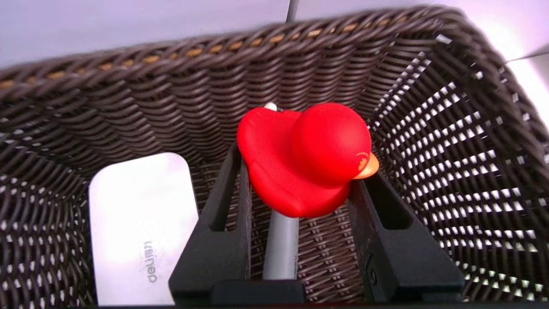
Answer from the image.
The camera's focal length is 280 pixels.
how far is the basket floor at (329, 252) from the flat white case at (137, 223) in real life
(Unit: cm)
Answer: Around 13.2 cm
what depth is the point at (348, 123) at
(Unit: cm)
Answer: Around 8.7 cm
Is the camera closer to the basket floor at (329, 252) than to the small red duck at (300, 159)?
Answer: No
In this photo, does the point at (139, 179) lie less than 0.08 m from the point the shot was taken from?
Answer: No
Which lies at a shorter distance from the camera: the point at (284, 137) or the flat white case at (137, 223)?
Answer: The point at (284, 137)
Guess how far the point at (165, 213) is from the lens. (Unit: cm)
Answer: Around 16.0 cm
